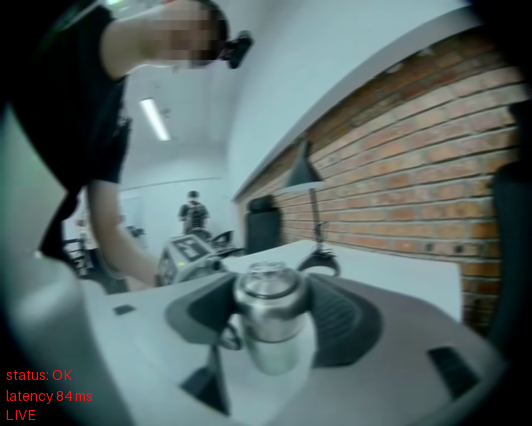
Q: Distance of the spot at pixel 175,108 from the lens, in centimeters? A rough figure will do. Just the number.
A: 177
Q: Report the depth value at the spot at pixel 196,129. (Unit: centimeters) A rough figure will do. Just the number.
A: 263
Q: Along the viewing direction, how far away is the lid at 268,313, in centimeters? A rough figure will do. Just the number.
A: 7
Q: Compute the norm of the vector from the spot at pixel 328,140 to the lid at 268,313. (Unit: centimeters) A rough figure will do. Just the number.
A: 74
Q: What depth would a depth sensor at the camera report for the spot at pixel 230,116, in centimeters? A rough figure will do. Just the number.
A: 239
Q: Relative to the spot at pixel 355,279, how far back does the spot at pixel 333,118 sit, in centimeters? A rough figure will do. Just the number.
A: 21
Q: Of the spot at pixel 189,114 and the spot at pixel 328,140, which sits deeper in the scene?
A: spot at pixel 189,114
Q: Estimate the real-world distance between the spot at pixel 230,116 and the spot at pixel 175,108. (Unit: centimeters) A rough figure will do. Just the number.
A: 120
